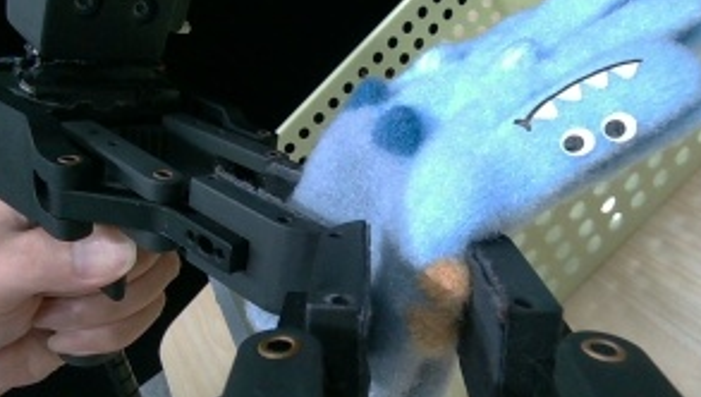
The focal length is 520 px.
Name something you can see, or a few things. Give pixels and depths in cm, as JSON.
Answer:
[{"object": "glove", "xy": [520, 142], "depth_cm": 8.9}]

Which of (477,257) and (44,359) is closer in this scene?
(477,257)

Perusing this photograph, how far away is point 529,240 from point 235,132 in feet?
0.426

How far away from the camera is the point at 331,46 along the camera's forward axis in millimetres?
899

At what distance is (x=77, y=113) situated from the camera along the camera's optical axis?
15.7cm

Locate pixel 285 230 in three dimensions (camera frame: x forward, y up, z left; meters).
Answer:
(0.114, -0.007, 0.014)

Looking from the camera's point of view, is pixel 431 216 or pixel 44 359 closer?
pixel 431 216

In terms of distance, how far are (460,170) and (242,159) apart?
89 mm

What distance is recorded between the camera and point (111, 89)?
6.84 inches

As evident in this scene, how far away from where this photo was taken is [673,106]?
0.266 ft

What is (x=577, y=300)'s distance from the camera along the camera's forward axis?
0.859 ft

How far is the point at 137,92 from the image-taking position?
0.587 feet

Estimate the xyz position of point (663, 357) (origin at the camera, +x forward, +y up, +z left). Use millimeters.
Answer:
(224, -71, -139)

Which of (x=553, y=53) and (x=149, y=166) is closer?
(x=553, y=53)

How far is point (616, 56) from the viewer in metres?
0.088

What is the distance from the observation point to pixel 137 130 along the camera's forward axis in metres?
0.169

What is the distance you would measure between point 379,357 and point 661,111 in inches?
2.40

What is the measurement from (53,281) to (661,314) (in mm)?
247
